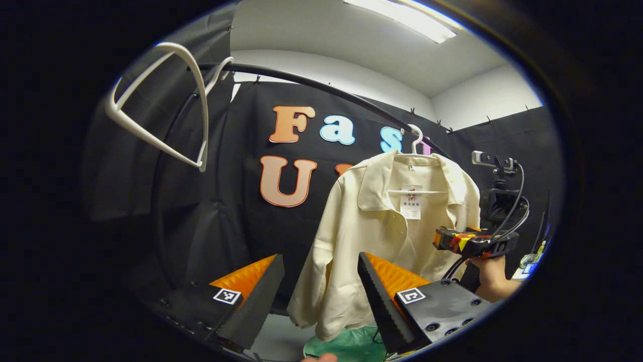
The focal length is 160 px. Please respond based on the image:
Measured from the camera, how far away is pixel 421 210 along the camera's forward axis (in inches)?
12.43

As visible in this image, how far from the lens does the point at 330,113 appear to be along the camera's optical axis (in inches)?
37.61

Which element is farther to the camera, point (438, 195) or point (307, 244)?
point (307, 244)

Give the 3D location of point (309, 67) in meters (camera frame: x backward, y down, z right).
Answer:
(-1.279, -1.393, -0.126)

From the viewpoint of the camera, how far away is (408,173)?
0.34 meters

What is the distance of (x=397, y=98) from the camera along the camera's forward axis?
1532mm

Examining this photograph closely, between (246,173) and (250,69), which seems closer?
(250,69)

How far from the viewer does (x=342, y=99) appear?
3.222 ft

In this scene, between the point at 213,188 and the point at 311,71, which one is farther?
the point at 311,71

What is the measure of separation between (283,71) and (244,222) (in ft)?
3.00

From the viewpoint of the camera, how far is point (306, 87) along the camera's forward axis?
0.97 m

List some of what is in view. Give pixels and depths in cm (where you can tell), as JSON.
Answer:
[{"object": "green laundry hamper", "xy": [351, 344]}, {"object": "empty hanger", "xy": [161, 101]}, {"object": "cream shirt", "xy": [386, 236], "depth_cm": 31.2}, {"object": "black rail", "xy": [321, 85], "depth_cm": 23.0}, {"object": "white hanger", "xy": [415, 138]}]

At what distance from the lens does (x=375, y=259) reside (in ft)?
0.42

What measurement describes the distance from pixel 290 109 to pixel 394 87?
1.55 meters

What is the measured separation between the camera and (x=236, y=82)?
910 millimetres

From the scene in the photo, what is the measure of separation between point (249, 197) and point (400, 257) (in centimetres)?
82.8

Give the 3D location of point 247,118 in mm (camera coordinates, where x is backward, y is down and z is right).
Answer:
(-906, -485, -488)

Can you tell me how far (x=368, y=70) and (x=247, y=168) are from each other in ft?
6.30
